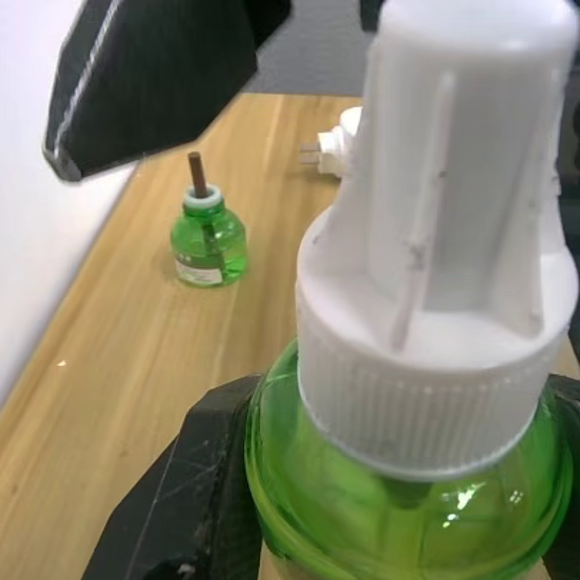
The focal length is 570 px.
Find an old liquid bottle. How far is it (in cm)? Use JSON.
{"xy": [206, 239], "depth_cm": 31.6}
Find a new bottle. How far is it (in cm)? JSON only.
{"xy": [405, 499], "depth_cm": 6.2}
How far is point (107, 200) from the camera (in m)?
0.376
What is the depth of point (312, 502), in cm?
6.5
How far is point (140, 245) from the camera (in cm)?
35.8
